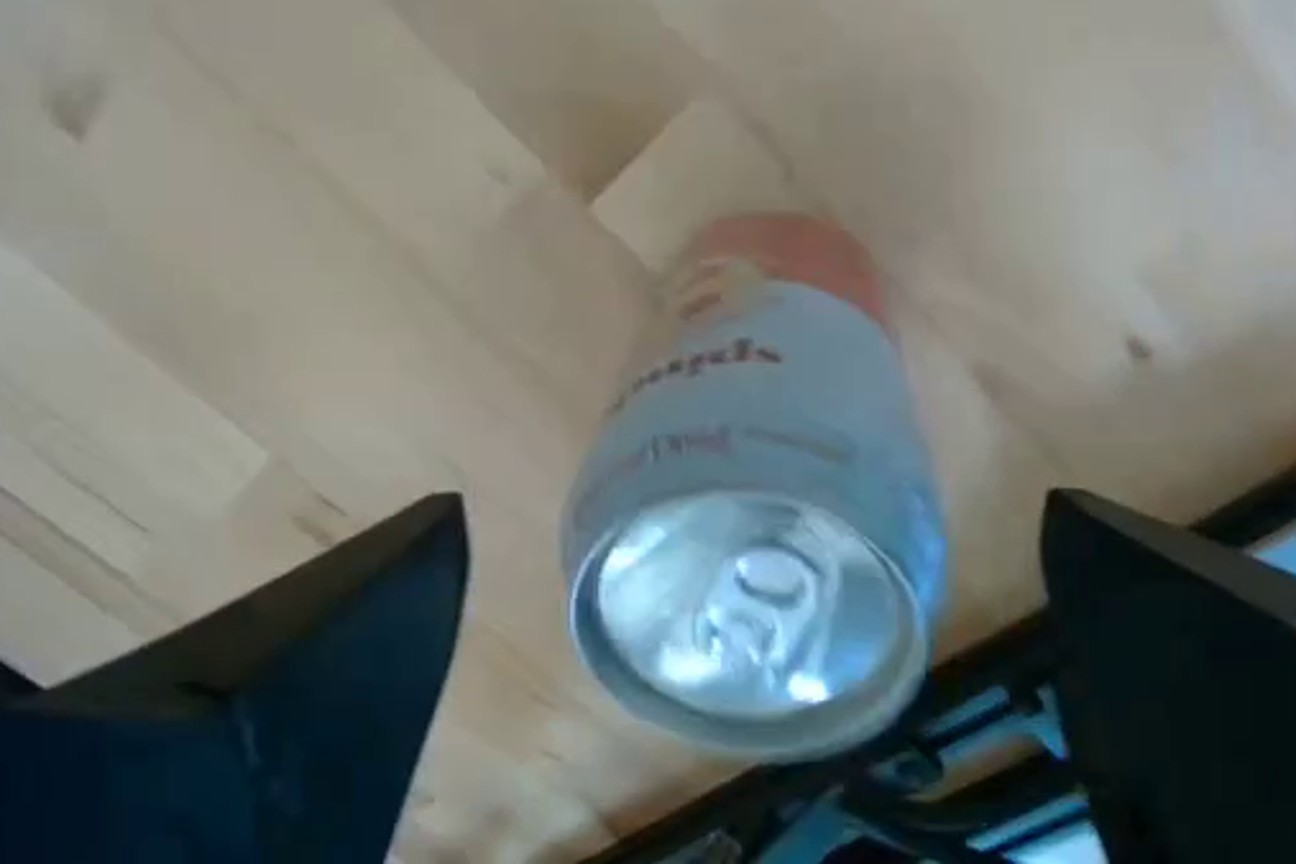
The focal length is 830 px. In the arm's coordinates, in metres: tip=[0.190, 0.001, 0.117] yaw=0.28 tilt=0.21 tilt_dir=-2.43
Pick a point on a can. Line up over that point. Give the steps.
Can: pixel (750, 527)
Spot straight below the gripper: (760, 513)
Gap right in the image ≈ -0.001 m
Gap up in the image ≈ -0.005 m
Image right, in the arm's axes = (cos(yaw), sin(yaw)) = (cos(0.28), sin(0.28)) = (0.961, 0.276)
Image up, in the arm's axes = (-sin(yaw), cos(yaw)) = (-0.276, 0.961)
Move = gap right × image right + gap up × image up = -0.001 × (0.961, 0.276) + (-0.005) × (-0.276, 0.961) = (0.000, -0.005) m
New position = tip + move = (0.190, 0.001) + (0.000, -0.005) = (0.190, -0.004) m
Length of the move = √(0.000² + (-0.005)²) = 0.005 m
Lined up before moving (within 0.02 m)? 0.005 < 0.02, so yes
